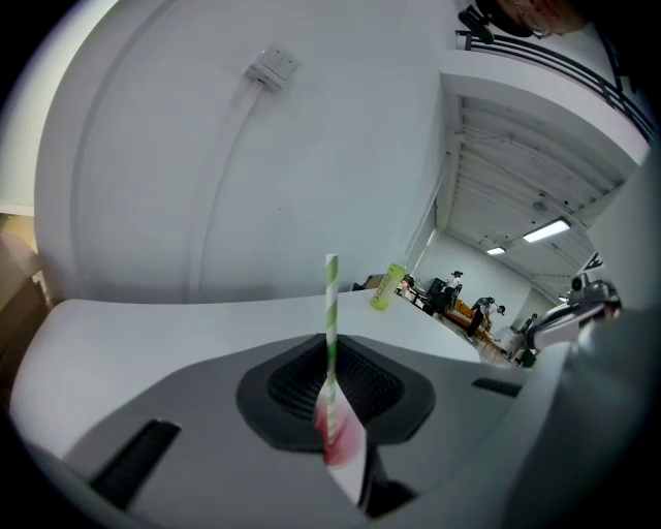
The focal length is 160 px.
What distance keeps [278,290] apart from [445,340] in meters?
0.70

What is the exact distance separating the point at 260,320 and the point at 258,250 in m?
0.20

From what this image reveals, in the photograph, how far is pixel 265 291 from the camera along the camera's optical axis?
1.608 ft

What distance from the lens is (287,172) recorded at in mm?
351

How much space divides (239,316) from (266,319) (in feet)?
0.18

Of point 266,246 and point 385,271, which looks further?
point 385,271

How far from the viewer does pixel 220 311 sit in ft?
0.84

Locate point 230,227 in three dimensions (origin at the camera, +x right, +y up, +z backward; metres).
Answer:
(-0.229, 0.083, -0.319)

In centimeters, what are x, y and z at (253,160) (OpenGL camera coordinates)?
(-16.5, 22.2, -28.0)

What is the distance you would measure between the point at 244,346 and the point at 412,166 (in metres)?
1.21

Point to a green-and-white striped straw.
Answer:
(331, 301)

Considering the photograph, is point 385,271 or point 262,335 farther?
point 385,271

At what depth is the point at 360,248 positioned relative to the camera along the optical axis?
0.85 m

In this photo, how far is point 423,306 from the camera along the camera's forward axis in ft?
8.99

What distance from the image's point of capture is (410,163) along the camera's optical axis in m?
0.81

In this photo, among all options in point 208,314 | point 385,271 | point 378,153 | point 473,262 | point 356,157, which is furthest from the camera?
point 473,262

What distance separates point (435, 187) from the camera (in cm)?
158.6

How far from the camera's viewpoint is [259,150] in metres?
0.28
